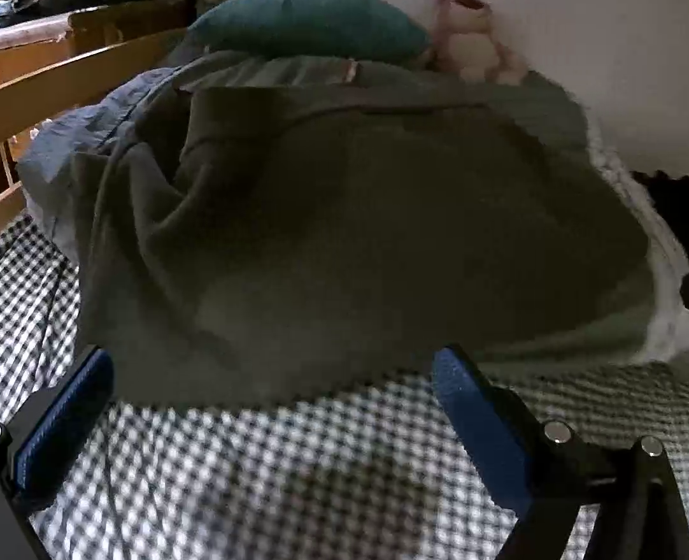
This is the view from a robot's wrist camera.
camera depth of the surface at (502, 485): 7.8 centimeters
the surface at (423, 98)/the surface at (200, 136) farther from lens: the surface at (423, 98)
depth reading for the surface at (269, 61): 64.4 centimeters
